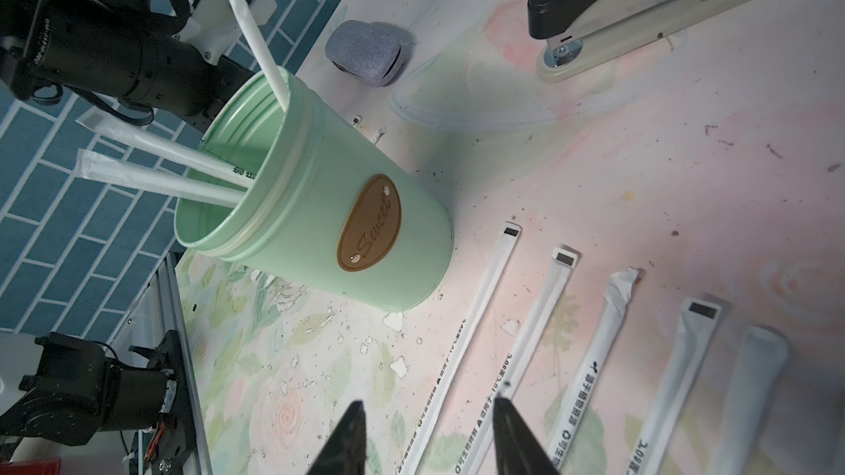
<question>Coming at the grey pouch from the side nearest the gripper: is that from the left or right in the image?</question>
<answer>right</answer>
<question>If the grey pouch were picked up and set down right beside the mint-green storage cup, would it have moved mostly away from the camera or toward the camera?</question>
<answer>toward the camera</answer>
<question>To close up the packing gap between the gripper and the grey pouch, which direction should the grey pouch be pushed, as seen from the camera, right or left?</question>
<answer>right</answer>
